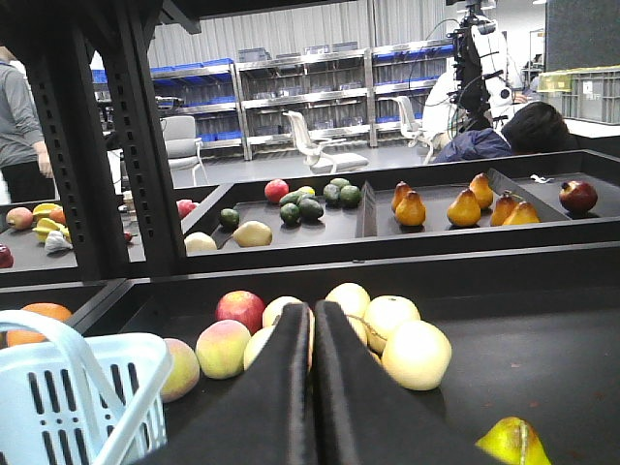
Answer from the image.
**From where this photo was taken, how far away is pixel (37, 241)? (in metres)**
Pixel (37, 241) sits about 1.456 metres away.

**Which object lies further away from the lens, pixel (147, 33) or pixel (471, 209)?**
Pixel (471, 209), I'd say.

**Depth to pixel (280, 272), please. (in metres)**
Pixel (280, 272) sits about 0.821 metres away.

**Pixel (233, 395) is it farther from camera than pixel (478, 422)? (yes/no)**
no

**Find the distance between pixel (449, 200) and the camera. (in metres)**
The camera is 1.390 metres from pixel (449, 200).

